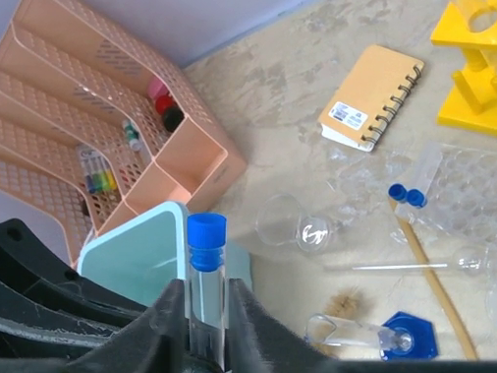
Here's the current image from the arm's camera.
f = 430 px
Would the spiral notebook be in the half of this photo touching the neighbouring image if the neighbour went on the right? yes
Suppose a check flags an error unless the spiral notebook sits right of the gripper from the camera's view. Would the check pass? yes
